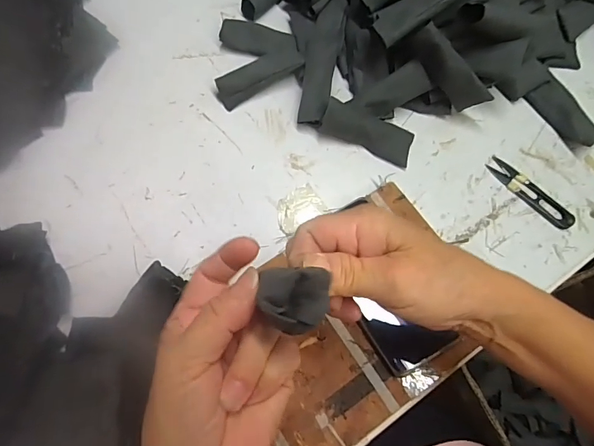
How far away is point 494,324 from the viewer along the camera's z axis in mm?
236

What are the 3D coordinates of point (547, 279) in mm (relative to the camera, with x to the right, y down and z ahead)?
(245, 55, 415)

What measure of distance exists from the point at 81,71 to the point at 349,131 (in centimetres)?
33.4

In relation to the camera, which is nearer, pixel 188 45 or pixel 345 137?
pixel 345 137

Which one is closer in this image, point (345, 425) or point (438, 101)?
point (345, 425)

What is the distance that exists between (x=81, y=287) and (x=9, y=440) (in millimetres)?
139

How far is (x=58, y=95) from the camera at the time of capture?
0.503 m

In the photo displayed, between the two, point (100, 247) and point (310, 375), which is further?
point (100, 247)

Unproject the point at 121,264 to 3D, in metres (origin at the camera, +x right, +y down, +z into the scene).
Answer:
(-0.180, 0.042, 0.440)

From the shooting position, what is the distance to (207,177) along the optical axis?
470mm

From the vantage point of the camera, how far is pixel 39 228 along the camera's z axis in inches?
17.78

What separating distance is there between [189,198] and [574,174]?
41.6cm

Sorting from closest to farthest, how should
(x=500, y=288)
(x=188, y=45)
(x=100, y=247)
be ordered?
1. (x=500, y=288)
2. (x=100, y=247)
3. (x=188, y=45)

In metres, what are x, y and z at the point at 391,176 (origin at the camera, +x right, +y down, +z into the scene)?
(0.104, -0.051, 0.463)

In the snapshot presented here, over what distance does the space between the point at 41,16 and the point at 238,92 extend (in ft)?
0.850

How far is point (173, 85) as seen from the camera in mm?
512

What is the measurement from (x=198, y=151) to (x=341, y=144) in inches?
6.42

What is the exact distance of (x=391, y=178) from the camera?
46.0 centimetres

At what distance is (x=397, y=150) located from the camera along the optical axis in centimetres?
46.4

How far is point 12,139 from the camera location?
48.4cm

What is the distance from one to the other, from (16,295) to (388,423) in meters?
0.365

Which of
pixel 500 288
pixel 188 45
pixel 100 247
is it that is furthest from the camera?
pixel 188 45

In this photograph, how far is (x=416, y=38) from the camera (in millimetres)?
415
